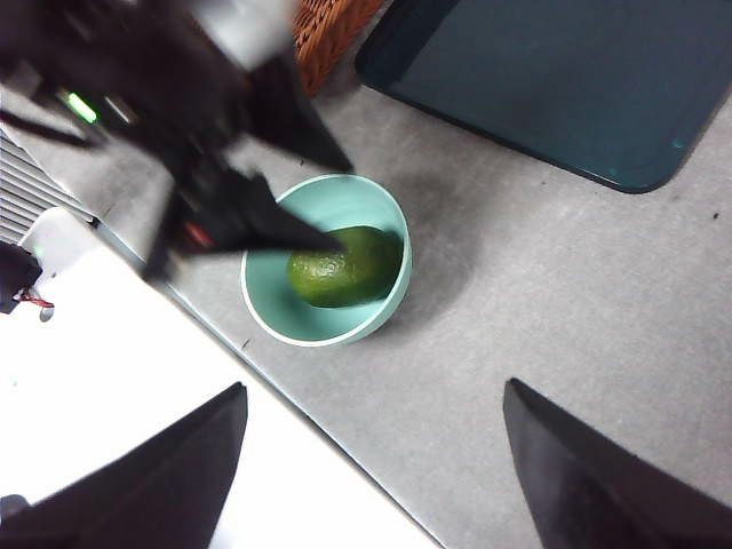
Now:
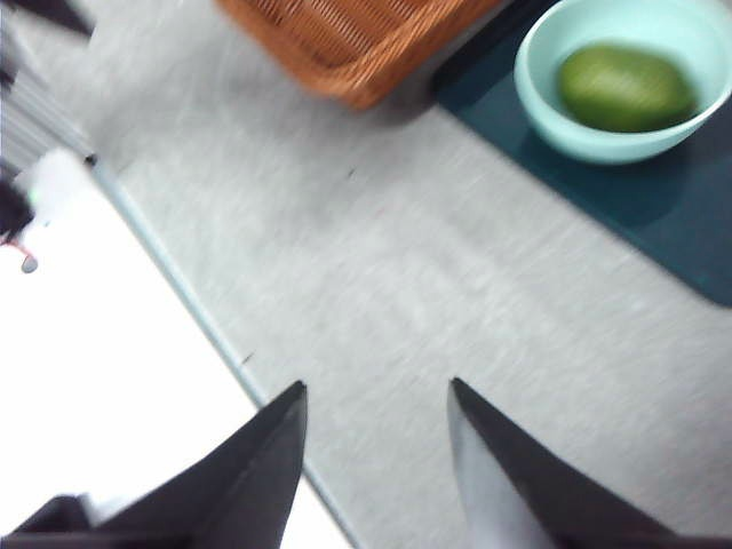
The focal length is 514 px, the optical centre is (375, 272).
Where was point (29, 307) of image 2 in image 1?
[53, 348]
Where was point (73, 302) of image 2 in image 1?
[90, 334]
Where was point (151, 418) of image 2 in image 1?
[174, 413]
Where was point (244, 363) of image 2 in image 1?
[243, 348]
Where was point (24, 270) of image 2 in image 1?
[41, 318]
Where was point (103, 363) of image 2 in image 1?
[125, 378]
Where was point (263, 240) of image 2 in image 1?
hidden
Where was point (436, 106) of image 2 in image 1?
[362, 88]
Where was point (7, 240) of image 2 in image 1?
[22, 297]
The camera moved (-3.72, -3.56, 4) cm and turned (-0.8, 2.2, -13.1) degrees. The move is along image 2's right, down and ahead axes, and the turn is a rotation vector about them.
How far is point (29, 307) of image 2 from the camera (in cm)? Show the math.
In image 1: (53, 348)
Lens distortion: small
Without the rotation = (53, 348) rotated by (0.8, -2.2, 13.1) degrees = (17, 264)
Parallax in y = 264 - 307 = -43 px
Pixels from centre = 264 - 272 = -8 px
Depth = (focal length × move down - pixels from centre × move ahead) / parallax = (514 × (-3.56) - (-8) × 4) / (-43) = (-1829.84 - (-32)) / (-43) = -1797.84 / (-43) = 41.8 cm
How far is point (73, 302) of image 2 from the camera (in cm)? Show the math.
In image 1: (90, 334)
Lens distortion: small
Without the rotation = (90, 334) rotated by (0.8, -2.2, 13.1) degrees = (58, 258)
Parallax in y = 258 - 302 = -44 px
Pixels from centre = 258 - 272 = -14 px
Depth = (focal length × move down - pixels from centre × move ahead) / parallax = (514 × (-3.56) - (-14) × 4) / (-44) = (-1829.84 - (-56)) / (-44) = -1773.84 / (-44) = 40.3 cm
